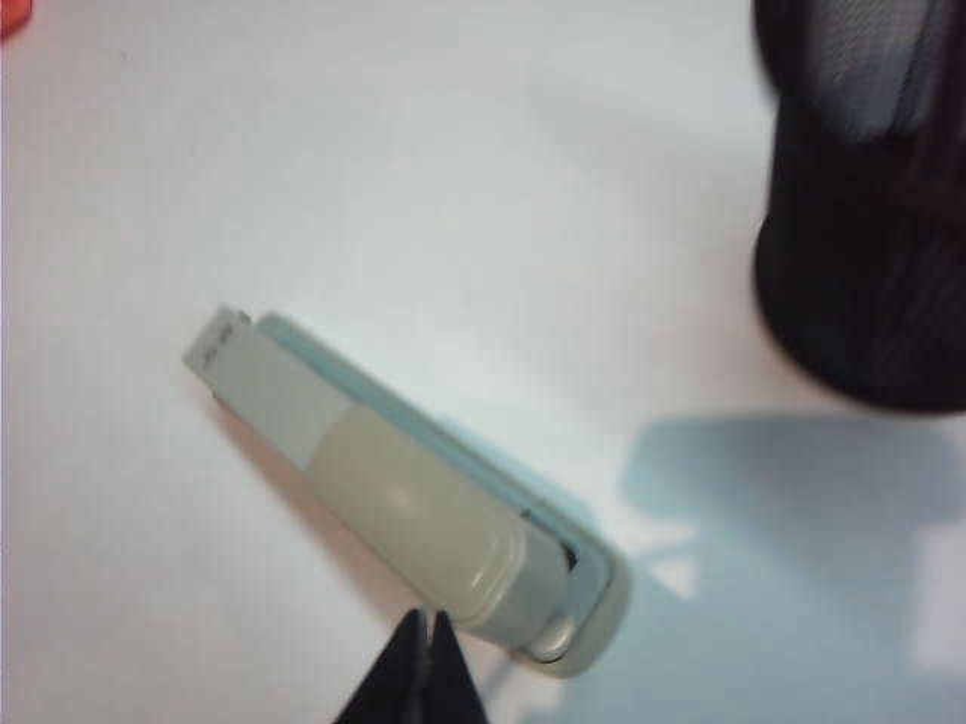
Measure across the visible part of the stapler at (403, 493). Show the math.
Physical span ≈ 16.9 cm
Edge pixels: (194, 344), (609, 640)
Apparent span = √((609 - 194)² + (640 - 344)²) = 510 px
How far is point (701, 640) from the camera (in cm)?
18.5
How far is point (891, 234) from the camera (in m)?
0.123
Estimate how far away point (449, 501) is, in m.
0.158
